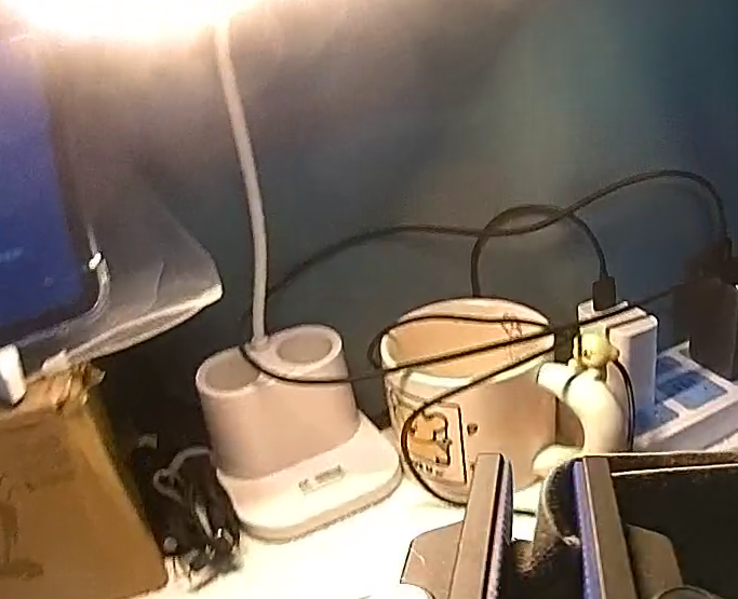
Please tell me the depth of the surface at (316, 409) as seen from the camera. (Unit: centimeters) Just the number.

38.0

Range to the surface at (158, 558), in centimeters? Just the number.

31.7

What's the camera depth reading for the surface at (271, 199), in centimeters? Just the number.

36.1

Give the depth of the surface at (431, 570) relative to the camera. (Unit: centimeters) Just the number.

9.0

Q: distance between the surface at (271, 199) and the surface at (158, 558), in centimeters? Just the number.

20.0

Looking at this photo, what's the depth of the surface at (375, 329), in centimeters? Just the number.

41.3

